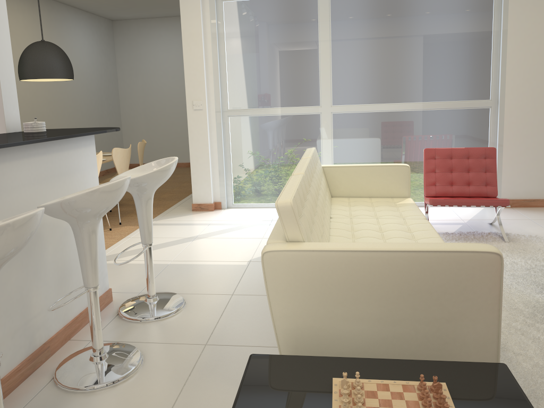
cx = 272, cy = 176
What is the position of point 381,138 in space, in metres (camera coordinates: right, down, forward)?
(1.34, -0.46, 5.74)

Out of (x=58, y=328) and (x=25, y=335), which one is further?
(x=58, y=328)

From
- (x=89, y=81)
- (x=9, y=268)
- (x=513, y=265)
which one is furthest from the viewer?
(x=89, y=81)

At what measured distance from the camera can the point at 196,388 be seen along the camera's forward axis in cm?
228

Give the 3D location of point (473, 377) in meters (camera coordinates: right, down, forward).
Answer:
(0.67, 0.67, 1.57)

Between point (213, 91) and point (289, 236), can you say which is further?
point (213, 91)

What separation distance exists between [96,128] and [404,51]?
375 cm

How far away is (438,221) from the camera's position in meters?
5.11

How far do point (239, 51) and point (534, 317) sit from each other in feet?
14.1

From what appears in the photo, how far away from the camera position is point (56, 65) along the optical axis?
17.5 feet

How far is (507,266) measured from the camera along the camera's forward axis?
3.67 meters

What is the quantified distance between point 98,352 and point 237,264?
1.66 metres

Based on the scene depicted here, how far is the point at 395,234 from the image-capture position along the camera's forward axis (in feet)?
10.4

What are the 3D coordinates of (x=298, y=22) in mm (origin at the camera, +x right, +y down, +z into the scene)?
(316, -1847, 5654)

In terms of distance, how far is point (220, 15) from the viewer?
18.9 feet

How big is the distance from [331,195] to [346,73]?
194 cm

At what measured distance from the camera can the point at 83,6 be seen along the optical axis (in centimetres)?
854

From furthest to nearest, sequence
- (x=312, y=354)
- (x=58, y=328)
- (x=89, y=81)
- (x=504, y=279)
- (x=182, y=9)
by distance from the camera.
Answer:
(x=89, y=81)
(x=182, y=9)
(x=504, y=279)
(x=58, y=328)
(x=312, y=354)

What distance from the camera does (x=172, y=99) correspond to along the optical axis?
33.3ft

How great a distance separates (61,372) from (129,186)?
1.08 meters

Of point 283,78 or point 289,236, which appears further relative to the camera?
point 283,78

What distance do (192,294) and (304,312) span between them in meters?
1.59

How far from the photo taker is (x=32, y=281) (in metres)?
2.49
